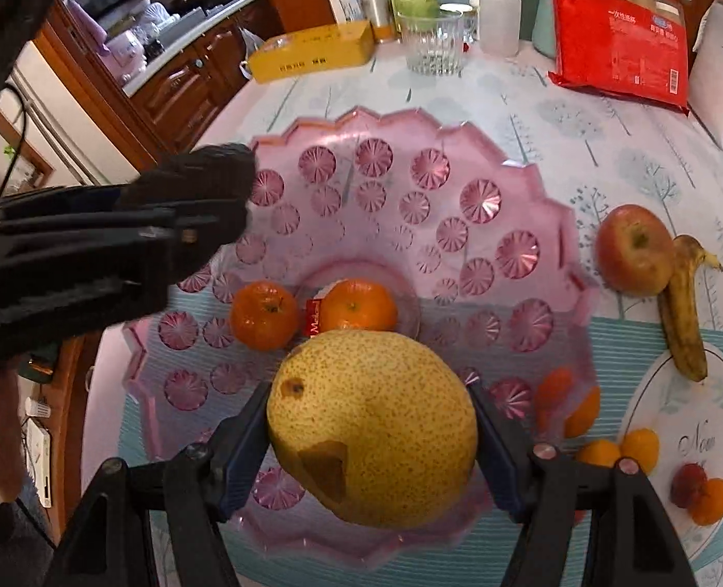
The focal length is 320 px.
how much farther is the point at (137, 147) compared to the point at (206, 282)
Answer: ~584 mm
What distance separates the point at (412, 96) from the camera?
Answer: ~313 mm
Is it more than 120 mm from the camera to the point at (389, 454)?
Answer: nope
Okay, the point at (580, 379) versus the point at (432, 205): which one's closer to the camera?
Answer: the point at (580, 379)
I want to know how far the point at (313, 534) is from the camera.
Answer: ~108 mm
